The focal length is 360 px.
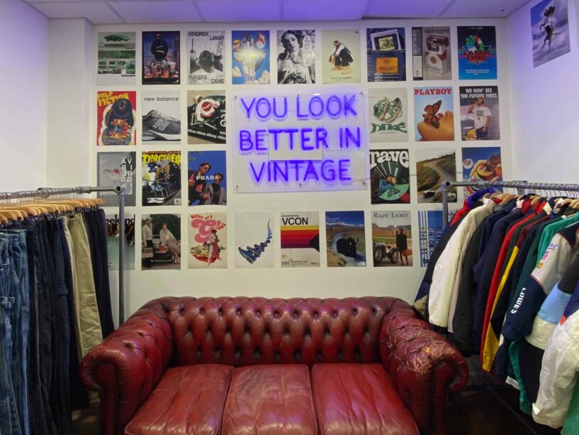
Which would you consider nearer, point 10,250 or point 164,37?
point 10,250

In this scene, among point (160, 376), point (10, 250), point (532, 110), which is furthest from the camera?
point (532, 110)

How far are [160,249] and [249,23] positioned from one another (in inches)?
72.2

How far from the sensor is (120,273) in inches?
100

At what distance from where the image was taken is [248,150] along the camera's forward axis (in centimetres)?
271

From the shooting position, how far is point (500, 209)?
6.86 feet

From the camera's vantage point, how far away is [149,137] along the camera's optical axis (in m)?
2.70

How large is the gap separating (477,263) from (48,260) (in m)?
2.27

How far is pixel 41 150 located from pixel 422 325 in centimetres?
284

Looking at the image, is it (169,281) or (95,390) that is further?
(169,281)

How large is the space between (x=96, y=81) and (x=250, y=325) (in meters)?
2.15

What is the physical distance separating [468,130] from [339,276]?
1.46 meters

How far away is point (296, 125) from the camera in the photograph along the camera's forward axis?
2.72 metres

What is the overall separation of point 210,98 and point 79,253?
142 centimetres

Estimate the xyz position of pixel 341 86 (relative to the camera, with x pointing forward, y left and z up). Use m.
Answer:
(2.73, -0.39, 0.99)

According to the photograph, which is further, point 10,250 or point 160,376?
point 160,376

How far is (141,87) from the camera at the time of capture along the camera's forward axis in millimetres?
2704

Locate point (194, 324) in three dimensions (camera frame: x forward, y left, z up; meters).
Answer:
(2.38, 0.63, -0.71)

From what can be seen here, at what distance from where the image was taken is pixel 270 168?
2.72 m

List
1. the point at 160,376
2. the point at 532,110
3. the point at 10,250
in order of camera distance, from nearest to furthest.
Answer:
1. the point at 10,250
2. the point at 160,376
3. the point at 532,110

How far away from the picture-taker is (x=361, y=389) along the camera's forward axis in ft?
6.63

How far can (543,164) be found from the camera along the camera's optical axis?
251 cm

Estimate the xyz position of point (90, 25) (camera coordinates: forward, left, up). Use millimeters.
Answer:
(2697, 1508, 1454)
